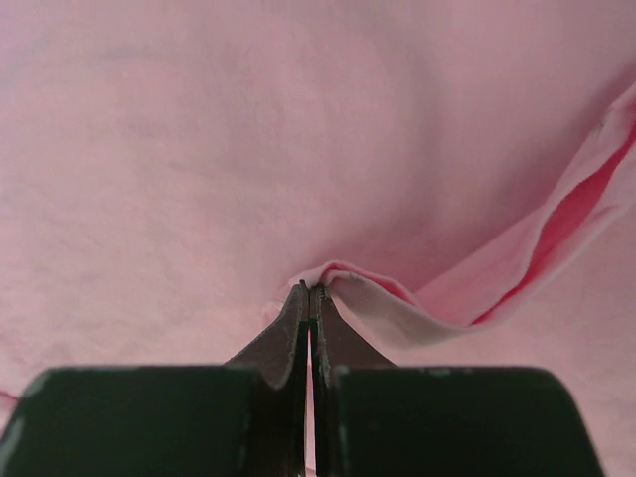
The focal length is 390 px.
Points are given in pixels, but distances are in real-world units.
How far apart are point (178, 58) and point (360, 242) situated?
0.115m

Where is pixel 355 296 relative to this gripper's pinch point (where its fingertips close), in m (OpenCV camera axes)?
(0.018, 0.003, 0.012)

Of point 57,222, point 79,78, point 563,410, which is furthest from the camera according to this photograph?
point 57,222

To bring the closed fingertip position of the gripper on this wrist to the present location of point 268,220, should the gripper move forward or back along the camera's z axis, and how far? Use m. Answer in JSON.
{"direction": "forward", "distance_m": 0.027}

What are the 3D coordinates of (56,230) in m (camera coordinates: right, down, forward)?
(-0.142, -0.005, 0.211)

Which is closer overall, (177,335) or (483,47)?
(483,47)

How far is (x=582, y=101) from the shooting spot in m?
0.134

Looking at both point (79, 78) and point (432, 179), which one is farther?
point (79, 78)

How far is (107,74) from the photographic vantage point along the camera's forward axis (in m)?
0.182

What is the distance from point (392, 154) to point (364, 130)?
1.5 centimetres

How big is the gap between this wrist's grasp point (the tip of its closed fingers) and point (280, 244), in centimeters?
3.6

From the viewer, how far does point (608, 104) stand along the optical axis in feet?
0.434

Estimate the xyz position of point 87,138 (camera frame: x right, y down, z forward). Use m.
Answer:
(-0.114, -0.051, 0.193)

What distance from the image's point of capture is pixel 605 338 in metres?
0.148

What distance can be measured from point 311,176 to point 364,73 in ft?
0.151

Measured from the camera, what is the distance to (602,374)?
0.494 feet

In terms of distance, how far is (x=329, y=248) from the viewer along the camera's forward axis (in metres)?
0.171

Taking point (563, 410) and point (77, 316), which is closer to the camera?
point (563, 410)

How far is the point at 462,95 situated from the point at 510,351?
0.340 ft

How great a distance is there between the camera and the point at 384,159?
156 millimetres

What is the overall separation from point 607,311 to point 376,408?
0.156 metres

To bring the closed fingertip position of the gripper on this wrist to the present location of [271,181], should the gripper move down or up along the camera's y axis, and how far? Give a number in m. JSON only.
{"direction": "up", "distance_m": 0.046}

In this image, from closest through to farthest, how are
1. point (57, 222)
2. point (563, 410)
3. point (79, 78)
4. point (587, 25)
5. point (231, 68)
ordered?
1. point (563, 410)
2. point (587, 25)
3. point (231, 68)
4. point (79, 78)
5. point (57, 222)

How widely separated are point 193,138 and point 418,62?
0.336ft

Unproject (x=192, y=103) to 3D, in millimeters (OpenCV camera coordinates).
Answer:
(-56, -61, 174)

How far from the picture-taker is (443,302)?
158mm

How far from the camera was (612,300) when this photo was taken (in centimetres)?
14.4
